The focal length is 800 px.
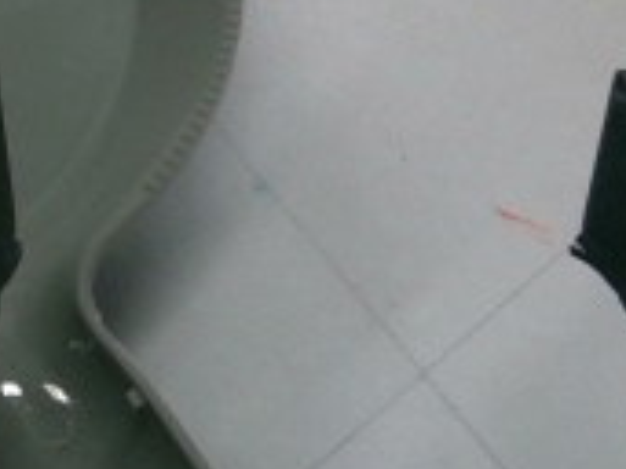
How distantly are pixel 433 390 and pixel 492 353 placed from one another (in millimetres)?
15

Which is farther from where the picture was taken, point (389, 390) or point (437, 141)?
point (437, 141)

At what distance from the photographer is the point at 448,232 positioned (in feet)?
0.563

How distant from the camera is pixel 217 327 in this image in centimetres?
15.4

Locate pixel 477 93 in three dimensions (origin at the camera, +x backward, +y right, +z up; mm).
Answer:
(-187, 38, 33)

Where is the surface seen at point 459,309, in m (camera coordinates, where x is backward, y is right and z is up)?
(-0.165, 0.029, -0.015)

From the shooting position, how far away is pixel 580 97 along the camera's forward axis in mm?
191

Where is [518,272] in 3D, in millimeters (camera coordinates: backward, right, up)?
(-171, 43, -8)

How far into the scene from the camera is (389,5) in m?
0.191

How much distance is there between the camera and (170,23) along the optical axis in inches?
6.93

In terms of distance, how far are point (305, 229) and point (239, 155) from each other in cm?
2.1

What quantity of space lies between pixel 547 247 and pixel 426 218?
0.088ft

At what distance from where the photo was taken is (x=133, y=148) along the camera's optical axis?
15.5 centimetres

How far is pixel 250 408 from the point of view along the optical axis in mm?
150

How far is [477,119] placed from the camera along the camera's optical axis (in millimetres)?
184

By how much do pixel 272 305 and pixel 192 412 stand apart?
0.026 m

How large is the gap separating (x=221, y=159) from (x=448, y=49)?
6.2cm

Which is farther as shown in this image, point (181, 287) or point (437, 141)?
point (437, 141)

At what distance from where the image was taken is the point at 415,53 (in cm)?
18.7

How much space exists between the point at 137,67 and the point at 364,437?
9.2 cm
